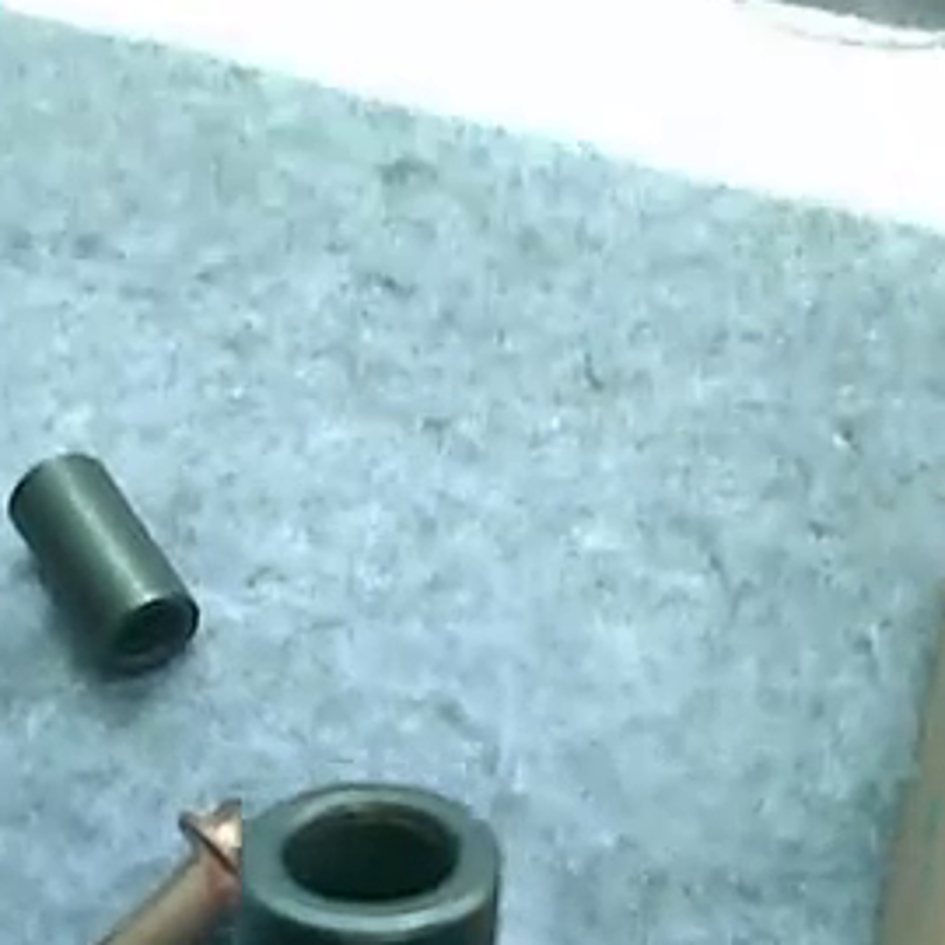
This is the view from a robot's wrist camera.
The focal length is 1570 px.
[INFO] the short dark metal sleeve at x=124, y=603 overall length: 3.7 cm
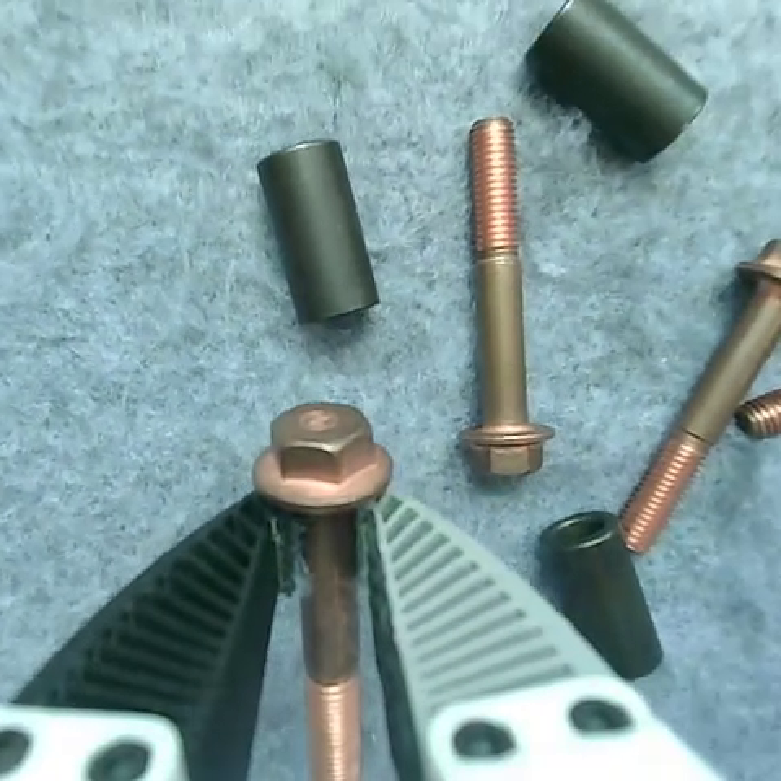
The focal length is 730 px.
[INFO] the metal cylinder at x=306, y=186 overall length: 3.4 cm
